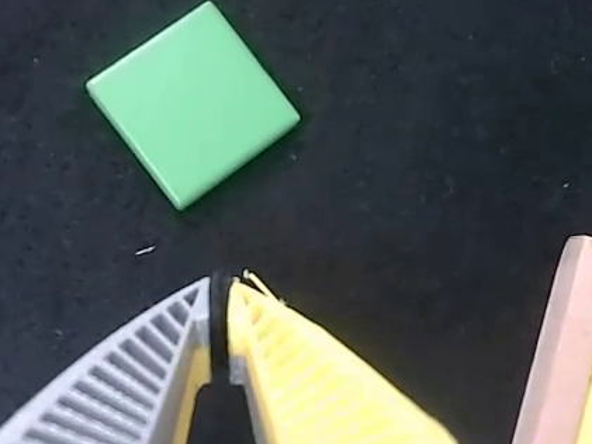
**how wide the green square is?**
About 35 mm.

